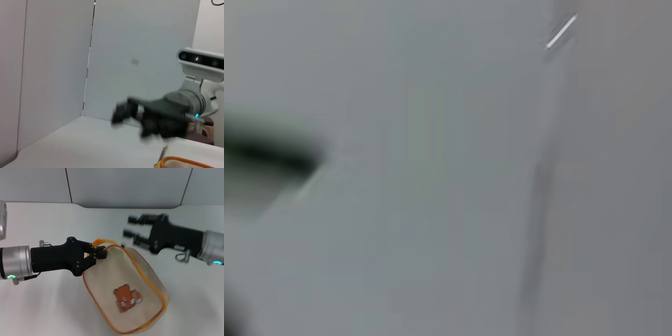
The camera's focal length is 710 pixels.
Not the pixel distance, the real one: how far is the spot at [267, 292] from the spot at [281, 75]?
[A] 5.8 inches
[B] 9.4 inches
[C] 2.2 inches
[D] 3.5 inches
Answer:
[B] 9.4 inches
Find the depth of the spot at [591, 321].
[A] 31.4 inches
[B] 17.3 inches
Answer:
[A] 31.4 inches
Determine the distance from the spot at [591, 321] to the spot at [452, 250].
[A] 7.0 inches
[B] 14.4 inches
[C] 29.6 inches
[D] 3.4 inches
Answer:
[A] 7.0 inches
